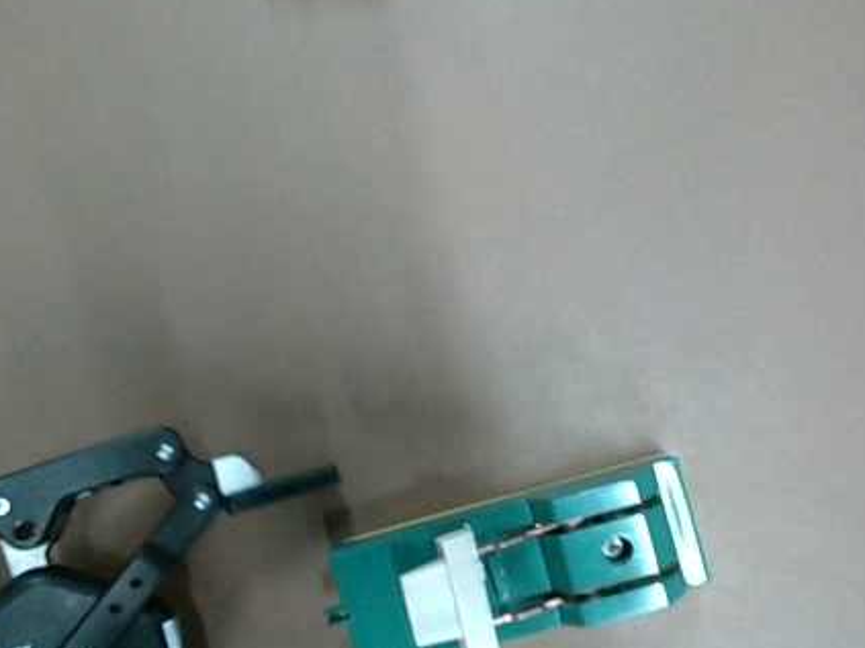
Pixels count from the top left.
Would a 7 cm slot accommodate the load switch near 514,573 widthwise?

yes

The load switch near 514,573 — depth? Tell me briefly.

Looking through the camera, the load switch near 514,573 is about 25.4 cm away.

